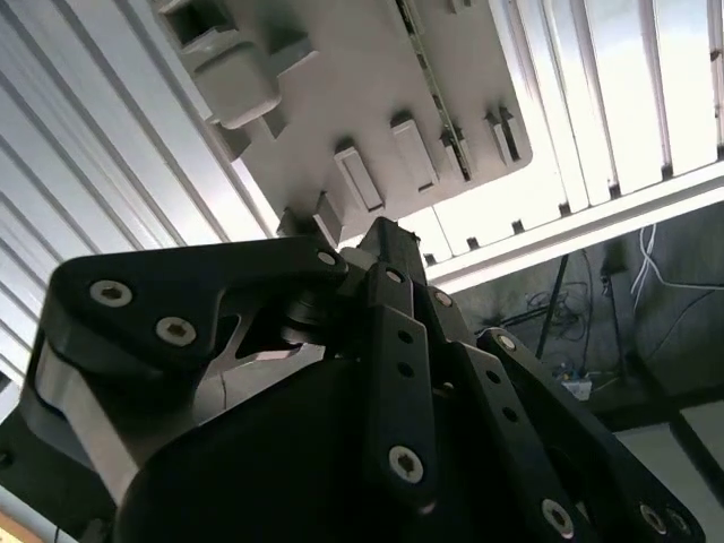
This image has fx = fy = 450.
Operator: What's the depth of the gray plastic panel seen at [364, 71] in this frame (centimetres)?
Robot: 31.6 centimetres
